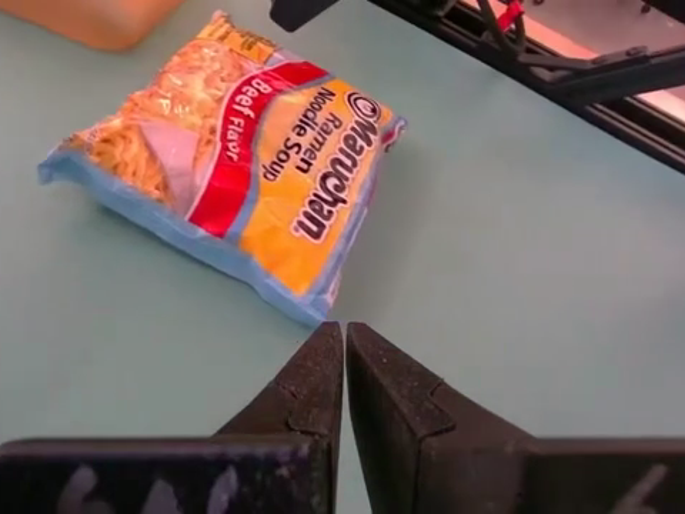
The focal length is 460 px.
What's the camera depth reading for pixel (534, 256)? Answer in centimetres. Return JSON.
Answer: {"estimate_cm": 27}
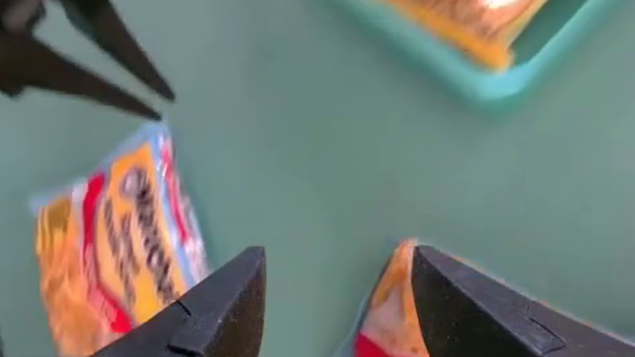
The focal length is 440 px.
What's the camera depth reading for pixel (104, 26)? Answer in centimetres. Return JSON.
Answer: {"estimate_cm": 22}
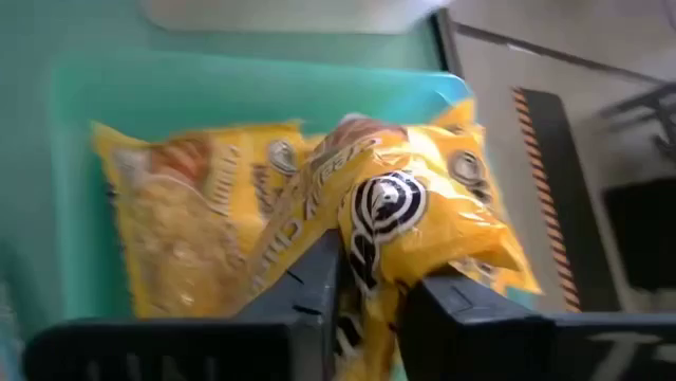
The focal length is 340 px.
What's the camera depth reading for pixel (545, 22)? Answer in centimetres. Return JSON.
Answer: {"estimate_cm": 227}
